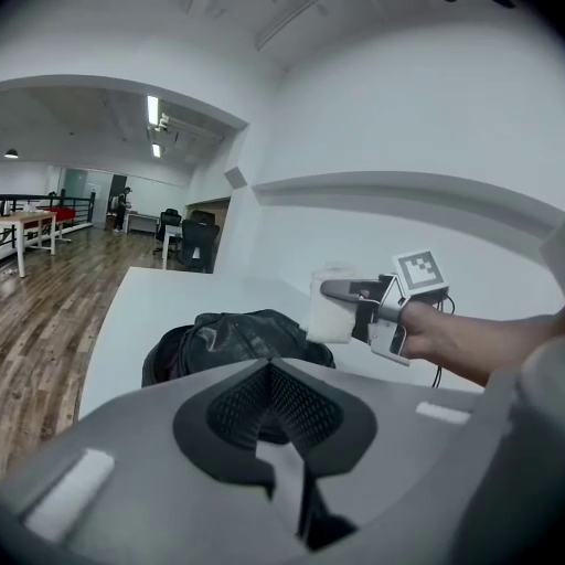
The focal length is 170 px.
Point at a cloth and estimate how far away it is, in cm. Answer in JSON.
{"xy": [329, 322], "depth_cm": 26.0}
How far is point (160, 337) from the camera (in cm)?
35.7
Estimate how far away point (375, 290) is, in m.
0.22
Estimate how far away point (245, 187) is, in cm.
154.4
